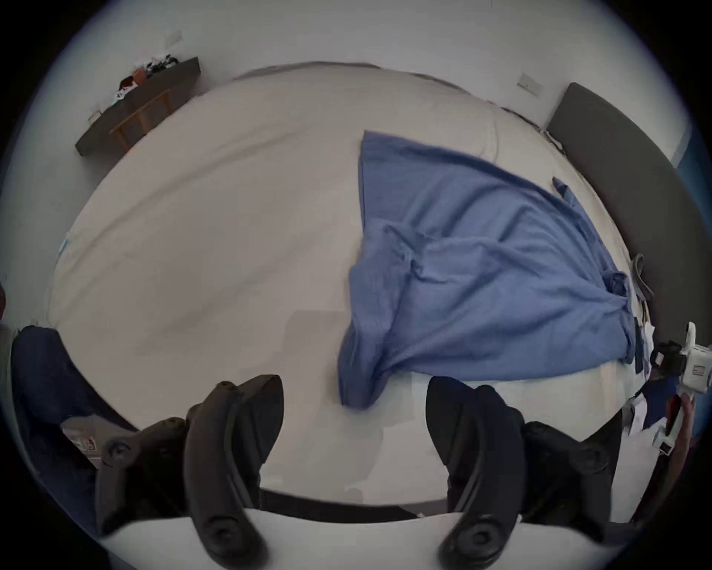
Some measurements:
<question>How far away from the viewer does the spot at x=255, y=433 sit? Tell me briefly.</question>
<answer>It's about 7 cm away.</answer>
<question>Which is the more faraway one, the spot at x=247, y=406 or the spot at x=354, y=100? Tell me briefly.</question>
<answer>Looks like the spot at x=354, y=100.</answer>
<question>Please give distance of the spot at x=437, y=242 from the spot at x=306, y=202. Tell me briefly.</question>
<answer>The distance is about 15 cm.</answer>
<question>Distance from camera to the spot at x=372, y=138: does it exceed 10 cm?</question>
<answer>yes</answer>
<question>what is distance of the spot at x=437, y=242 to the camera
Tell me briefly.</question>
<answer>21 cm from the camera.</answer>
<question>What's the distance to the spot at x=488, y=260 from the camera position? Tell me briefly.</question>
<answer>It's 21 cm away.</answer>
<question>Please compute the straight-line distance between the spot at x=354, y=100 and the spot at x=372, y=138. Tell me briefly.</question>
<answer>24 cm</answer>
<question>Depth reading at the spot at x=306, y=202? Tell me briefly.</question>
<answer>It's 22 cm away.</answer>
